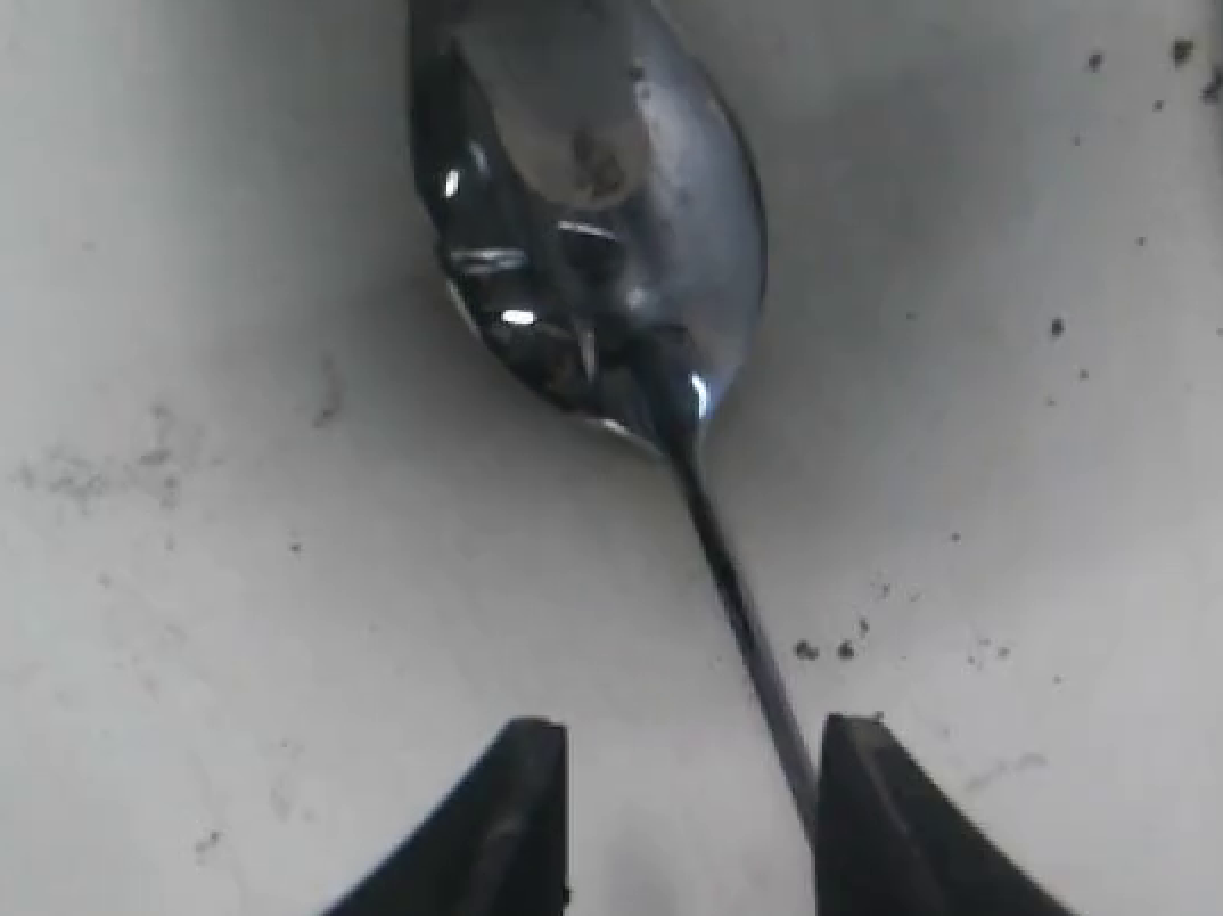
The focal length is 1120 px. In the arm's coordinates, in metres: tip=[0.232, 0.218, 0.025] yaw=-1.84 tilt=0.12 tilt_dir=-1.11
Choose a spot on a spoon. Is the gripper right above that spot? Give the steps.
Spoon: at (581, 158)
Going straight down, the gripper lands at: (675, 669)
Error right in the image ≈ -0.012 m
Error up in the image ≈ 0.065 m
Image right, in the arm's axes = (cos(yaw), sin(yaw)) = (cos(-1.84), sin(-1.84)) = (-0.266, -0.964)
Image up, in the arm's axes = (-sin(yaw), cos(yaw)) = (0.964, -0.266)
Move = error right × image right + error up × image up = -0.012 × (-0.266, -0.964) + 0.065 × (0.964, -0.266) = (0.066, -0.006) m
Goal = tip + move = (0.232, 0.218) + (0.066, -0.006) = (0.298, 0.212) m
Length of the move = √(0.066² + (-0.006)²) = 0.066 m
Lined up (within 0.02 m)? 0.066 ≥ 0.02, so no
